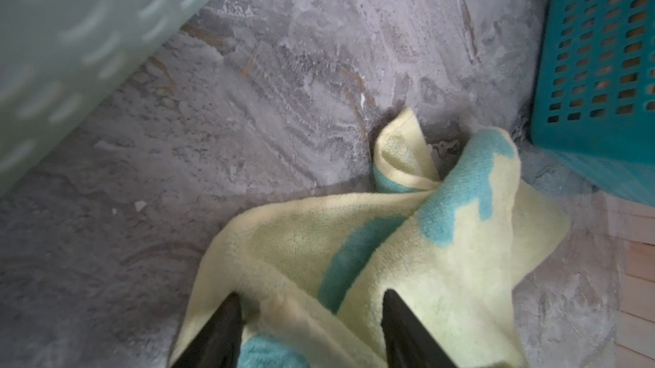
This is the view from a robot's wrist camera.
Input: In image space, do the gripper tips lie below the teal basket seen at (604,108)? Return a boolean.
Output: True.
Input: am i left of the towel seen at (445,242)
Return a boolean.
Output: true
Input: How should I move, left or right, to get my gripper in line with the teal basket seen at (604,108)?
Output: From what I can see, right.
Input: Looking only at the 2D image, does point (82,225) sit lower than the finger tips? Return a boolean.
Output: False.
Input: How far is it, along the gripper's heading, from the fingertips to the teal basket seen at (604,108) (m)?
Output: About 0.120 m.
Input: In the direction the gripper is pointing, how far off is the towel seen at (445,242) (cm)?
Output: Approximately 2.9 cm.
